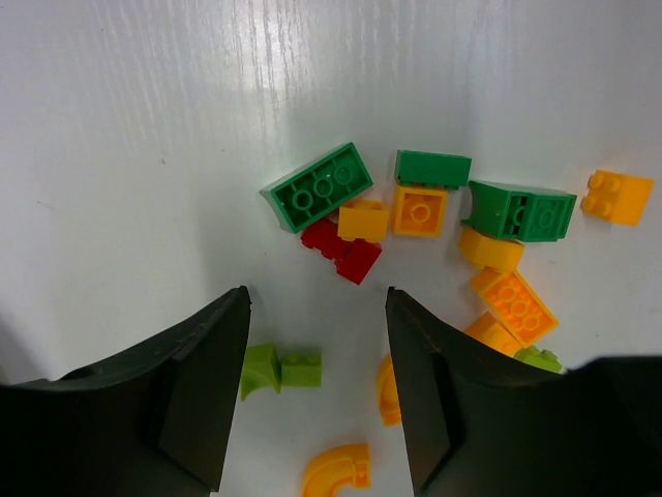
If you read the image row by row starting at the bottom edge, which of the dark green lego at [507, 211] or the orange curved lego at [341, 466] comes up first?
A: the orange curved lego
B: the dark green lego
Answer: A
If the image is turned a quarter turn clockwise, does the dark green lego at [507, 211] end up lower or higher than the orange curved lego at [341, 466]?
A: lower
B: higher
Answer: A
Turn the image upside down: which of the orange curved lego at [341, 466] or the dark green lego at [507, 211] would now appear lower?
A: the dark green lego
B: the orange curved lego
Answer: A
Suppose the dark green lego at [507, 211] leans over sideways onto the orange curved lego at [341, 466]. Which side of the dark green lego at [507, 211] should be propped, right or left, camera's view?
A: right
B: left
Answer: B
